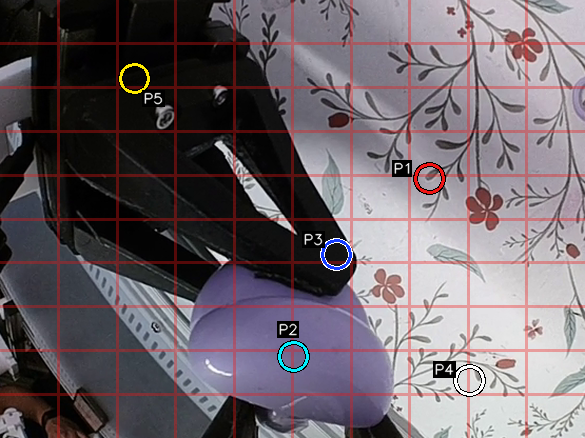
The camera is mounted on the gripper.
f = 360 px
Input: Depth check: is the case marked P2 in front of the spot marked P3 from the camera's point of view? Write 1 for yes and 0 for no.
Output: 1
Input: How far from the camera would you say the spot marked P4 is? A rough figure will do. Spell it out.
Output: seventeen centimetres
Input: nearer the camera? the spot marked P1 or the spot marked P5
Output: the spot marked P5
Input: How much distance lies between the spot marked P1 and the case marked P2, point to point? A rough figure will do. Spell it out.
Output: eleven centimetres
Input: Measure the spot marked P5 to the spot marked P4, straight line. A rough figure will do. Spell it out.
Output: twenty-one centimetres
